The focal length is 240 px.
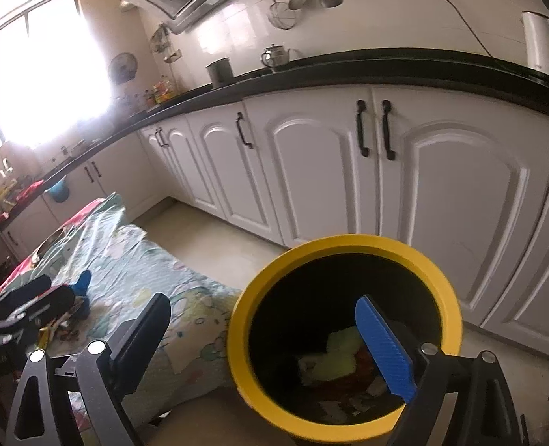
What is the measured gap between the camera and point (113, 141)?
1349 mm

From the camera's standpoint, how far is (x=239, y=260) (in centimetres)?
112.9

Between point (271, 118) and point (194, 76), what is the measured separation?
4.591 ft

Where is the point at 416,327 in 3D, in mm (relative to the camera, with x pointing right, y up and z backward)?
(200, -143, -273)

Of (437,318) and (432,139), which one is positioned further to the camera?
(432,139)

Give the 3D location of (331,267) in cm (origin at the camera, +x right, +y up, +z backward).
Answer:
(8.7, -6.6, -35.4)

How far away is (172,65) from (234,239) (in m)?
1.653

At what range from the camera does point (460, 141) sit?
0.327 m

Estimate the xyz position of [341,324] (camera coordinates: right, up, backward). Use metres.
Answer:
(0.129, -0.191, -0.419)

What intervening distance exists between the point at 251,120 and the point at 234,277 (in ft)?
2.226

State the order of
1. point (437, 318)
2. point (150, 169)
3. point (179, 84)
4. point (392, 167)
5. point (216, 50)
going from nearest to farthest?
1. point (437, 318)
2. point (392, 167)
3. point (216, 50)
4. point (150, 169)
5. point (179, 84)

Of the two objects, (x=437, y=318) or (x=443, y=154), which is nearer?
(x=437, y=318)

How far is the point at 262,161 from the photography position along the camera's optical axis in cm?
77.0

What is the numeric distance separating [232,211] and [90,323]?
92.6cm

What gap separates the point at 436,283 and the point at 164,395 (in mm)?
343

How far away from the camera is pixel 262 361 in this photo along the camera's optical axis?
280mm

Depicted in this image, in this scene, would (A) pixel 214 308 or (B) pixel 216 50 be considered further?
(B) pixel 216 50

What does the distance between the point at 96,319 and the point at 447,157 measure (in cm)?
64.5

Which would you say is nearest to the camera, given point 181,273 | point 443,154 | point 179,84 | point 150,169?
point 181,273

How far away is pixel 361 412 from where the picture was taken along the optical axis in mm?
277

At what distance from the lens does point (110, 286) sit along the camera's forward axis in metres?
0.304

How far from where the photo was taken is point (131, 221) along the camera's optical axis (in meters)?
1.594

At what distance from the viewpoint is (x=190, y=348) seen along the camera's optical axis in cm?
21.9
